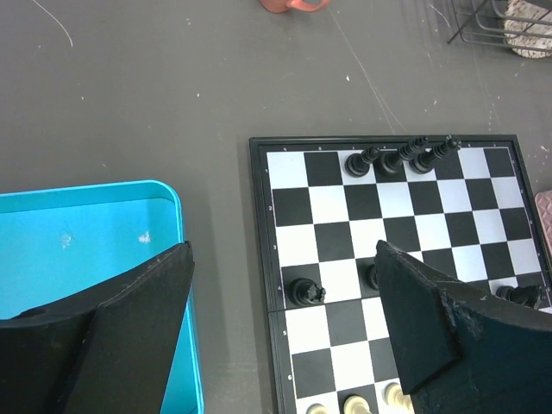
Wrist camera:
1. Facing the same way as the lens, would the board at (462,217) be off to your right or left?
right
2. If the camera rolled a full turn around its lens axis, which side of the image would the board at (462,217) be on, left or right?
right
